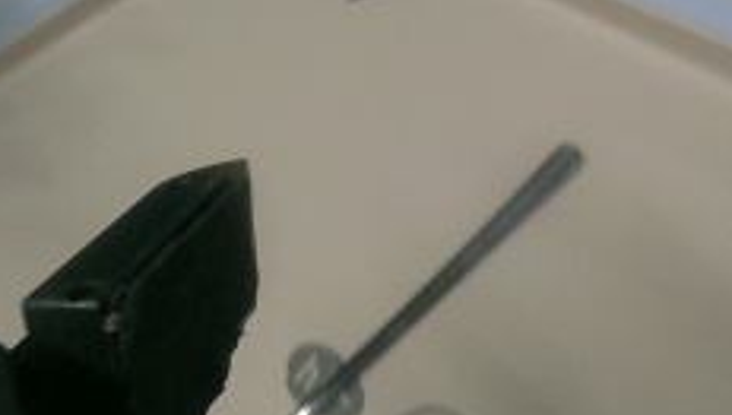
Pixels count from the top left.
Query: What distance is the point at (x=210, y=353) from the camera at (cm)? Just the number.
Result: 8.4
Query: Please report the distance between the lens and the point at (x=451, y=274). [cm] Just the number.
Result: 22.6
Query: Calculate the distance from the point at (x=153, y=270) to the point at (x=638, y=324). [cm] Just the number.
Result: 16.3
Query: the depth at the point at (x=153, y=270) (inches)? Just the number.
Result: 2.8
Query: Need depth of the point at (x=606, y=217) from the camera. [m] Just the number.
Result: 0.220
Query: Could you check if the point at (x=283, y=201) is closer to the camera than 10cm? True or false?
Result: false
